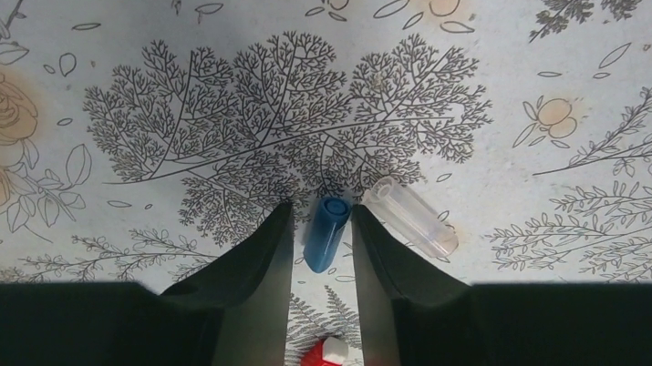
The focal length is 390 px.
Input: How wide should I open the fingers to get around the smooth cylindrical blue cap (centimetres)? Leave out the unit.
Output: 1.4
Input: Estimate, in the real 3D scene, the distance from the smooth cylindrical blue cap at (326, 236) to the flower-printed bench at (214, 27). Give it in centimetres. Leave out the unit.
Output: 8.4
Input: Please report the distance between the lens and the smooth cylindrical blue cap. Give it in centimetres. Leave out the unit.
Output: 15.1
